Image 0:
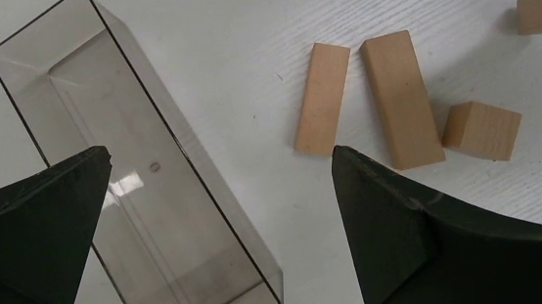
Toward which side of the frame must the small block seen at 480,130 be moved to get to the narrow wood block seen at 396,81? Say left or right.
left

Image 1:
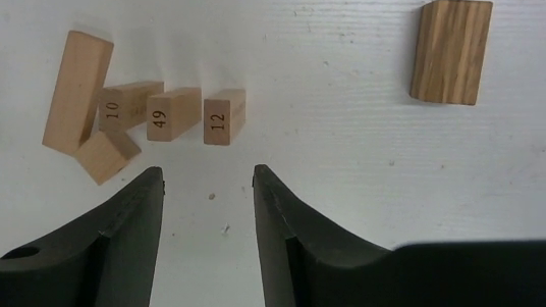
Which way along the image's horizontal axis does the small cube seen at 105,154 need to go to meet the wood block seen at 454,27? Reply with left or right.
right

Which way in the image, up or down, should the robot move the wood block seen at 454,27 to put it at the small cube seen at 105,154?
down

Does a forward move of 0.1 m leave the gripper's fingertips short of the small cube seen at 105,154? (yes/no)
no

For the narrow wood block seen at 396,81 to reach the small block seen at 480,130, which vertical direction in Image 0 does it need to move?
down

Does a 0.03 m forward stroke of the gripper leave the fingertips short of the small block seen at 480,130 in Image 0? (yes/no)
yes

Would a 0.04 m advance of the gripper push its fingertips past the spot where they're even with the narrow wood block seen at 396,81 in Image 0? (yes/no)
no

